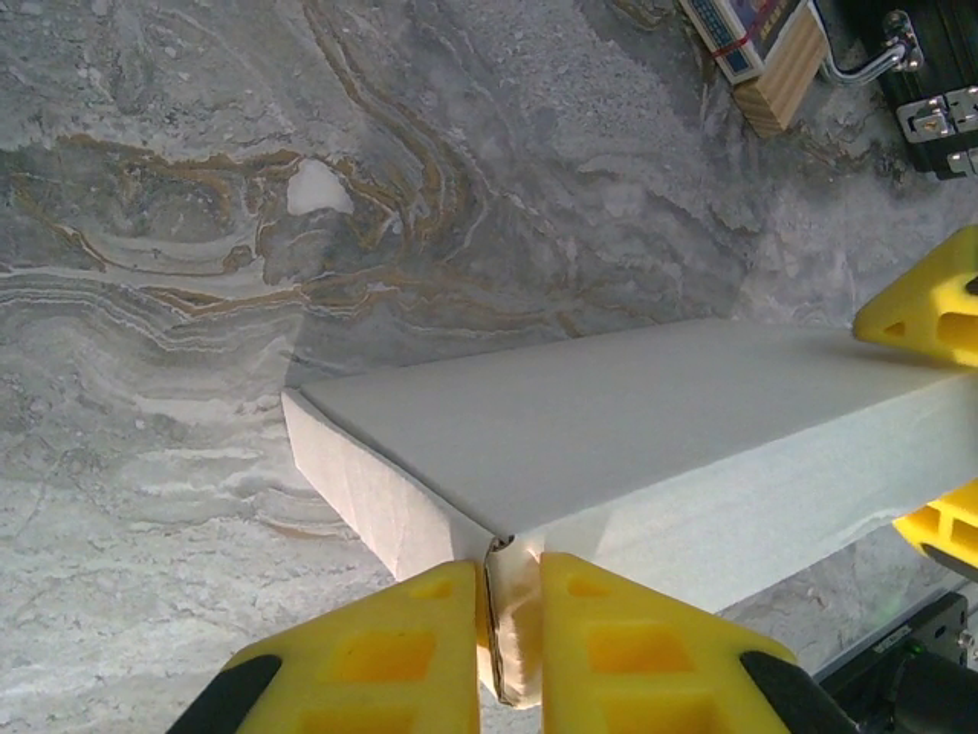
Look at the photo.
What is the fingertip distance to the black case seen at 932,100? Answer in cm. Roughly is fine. 39 centimetres in a straight line.
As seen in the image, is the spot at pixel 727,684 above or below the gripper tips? In the image, the spot at pixel 727,684 is below the gripper tips.
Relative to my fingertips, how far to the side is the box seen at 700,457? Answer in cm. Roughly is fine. Close to 4 centimetres right.
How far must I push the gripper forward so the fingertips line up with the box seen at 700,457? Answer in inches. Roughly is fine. About 1 inch, forward only.
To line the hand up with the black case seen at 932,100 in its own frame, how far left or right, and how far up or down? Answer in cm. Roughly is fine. Go 24 centimetres right and 6 centimetres up.
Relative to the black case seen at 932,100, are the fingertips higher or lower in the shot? In the shot, the fingertips appear lower than the black case seen at 932,100.
